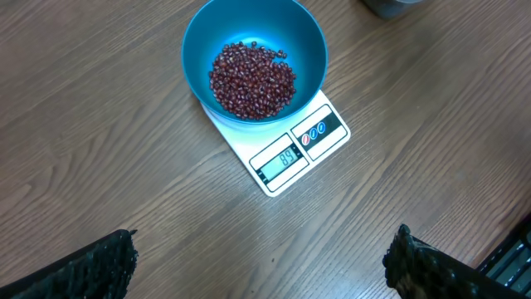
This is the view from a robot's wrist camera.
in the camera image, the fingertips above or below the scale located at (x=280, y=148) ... below
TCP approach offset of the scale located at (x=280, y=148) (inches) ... 10.5
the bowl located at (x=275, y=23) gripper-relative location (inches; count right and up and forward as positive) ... +0.5, +2.6, +12.8
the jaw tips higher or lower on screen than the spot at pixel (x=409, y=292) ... higher
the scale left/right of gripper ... right
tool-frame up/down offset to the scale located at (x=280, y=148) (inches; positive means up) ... -3.6
